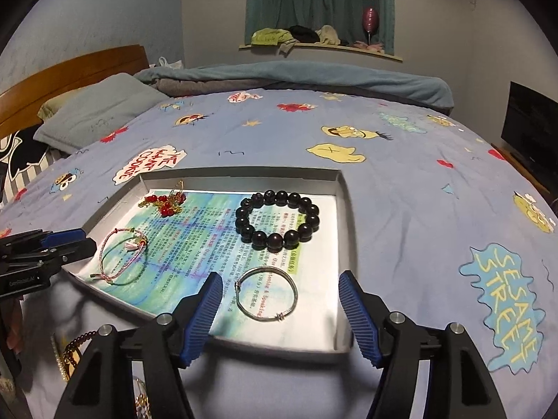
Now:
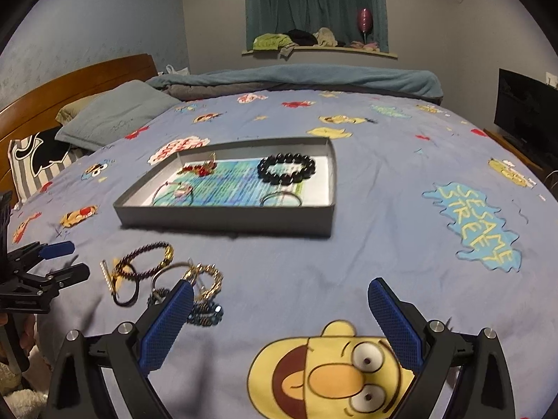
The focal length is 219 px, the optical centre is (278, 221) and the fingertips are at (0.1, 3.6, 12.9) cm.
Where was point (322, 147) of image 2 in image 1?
[329, 184]
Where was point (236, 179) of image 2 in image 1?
[207, 229]
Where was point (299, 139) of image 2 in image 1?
[297, 171]
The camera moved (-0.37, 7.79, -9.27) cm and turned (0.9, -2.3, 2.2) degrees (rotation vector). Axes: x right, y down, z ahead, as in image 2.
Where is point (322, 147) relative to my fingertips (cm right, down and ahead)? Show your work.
In image 1: (329, 184)
Lens distortion: too large to triangulate
Depth ≈ 33.2 cm
Right of the camera ≈ 7.0 cm
Down from the camera ≈ -12.0 cm
From the fingertips = (right, down, depth) - fingertips = (7.0, -12.0, 33.2) - (0.1, 3.6, 12.9) = (6.9, -15.6, 20.3) cm
Is that point where the fingertips would close? no
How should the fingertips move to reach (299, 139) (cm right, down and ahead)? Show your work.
In image 1: (297, 171)
Lens distortion: too large to triangulate
Depth ≈ 33.4 cm
Right of the camera ≈ 3.3 cm
Down from the camera ≈ -13.2 cm
From the fingertips = (right, down, depth) - fingertips = (3.3, -13.2, 33.4) - (0.1, 3.6, 12.9) = (3.2, -16.8, 20.5) cm
Is that point where the fingertips would close? no
